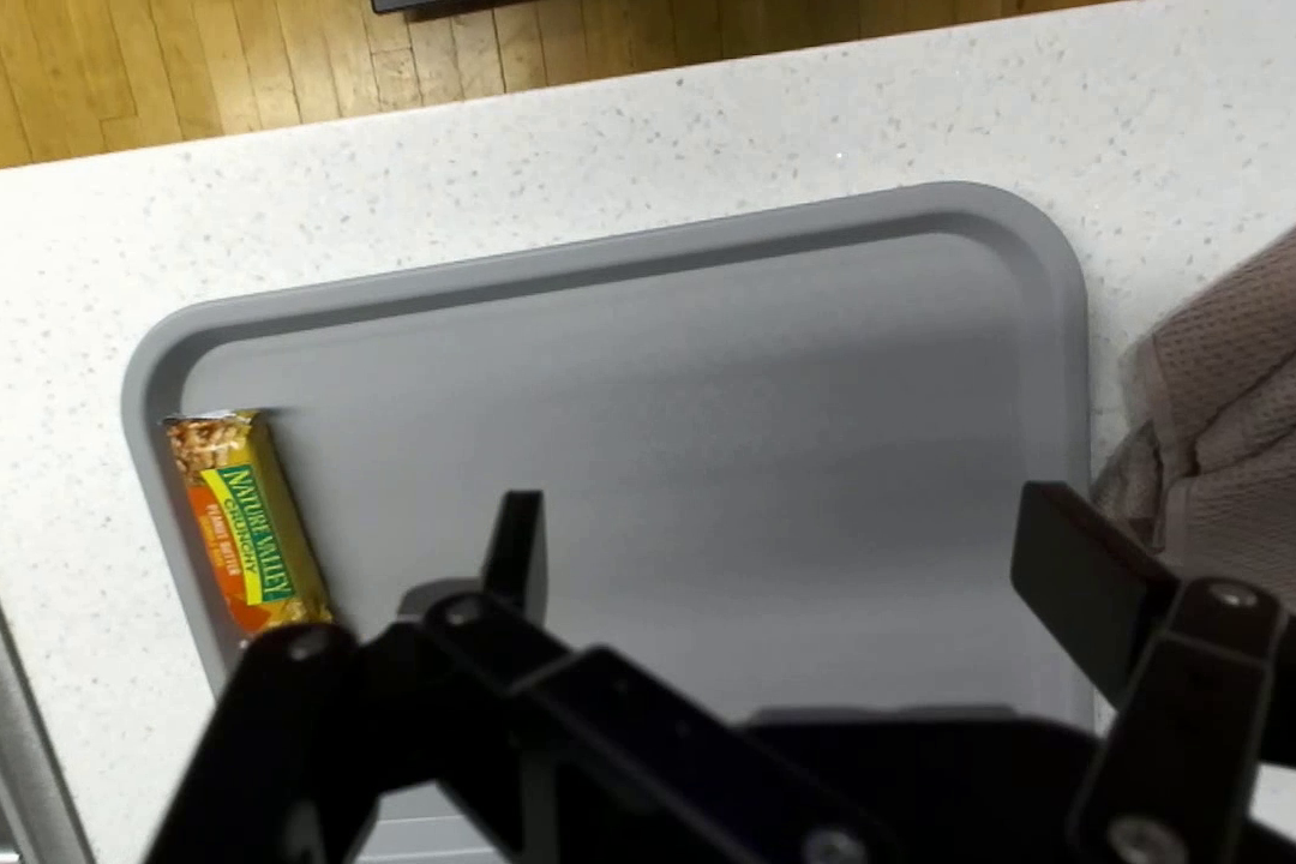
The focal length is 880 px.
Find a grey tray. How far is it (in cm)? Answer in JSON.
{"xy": [777, 388], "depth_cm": 37.9}
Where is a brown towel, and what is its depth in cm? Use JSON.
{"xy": [1240, 472], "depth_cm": 33.4}
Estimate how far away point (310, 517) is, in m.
0.417
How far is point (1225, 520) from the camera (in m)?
0.346
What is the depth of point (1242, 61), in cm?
32.9
